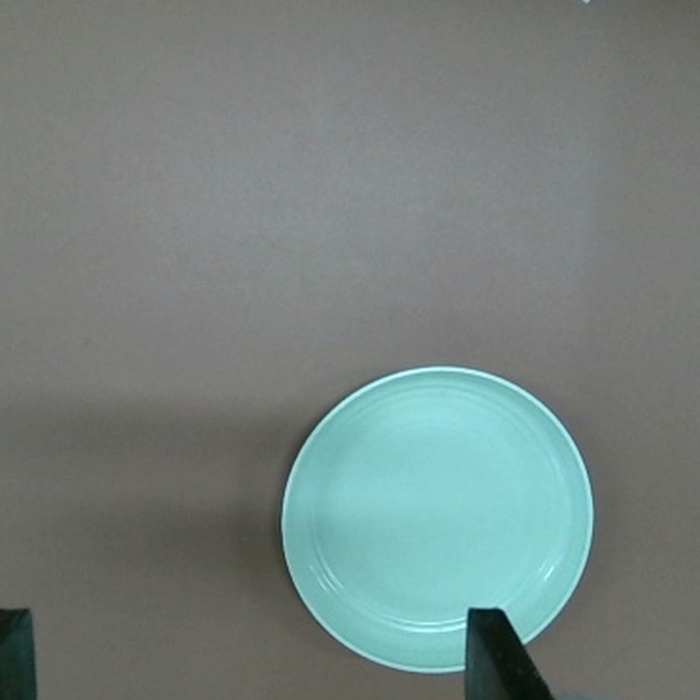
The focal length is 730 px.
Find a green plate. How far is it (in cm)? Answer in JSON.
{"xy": [436, 495], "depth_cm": 47.9}
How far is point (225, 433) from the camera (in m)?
0.48
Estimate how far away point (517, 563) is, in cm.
48.2
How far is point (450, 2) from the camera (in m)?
0.47
